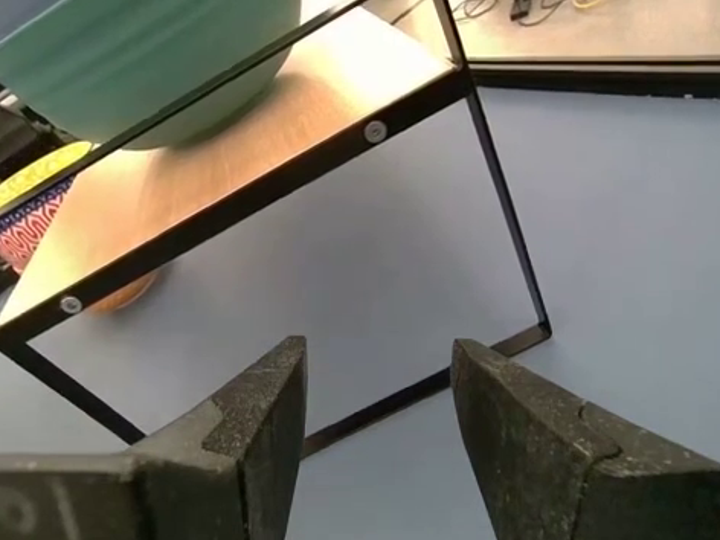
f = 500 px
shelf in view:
Yes
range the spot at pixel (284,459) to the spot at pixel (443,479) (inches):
6.6
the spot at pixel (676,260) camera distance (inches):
10.5
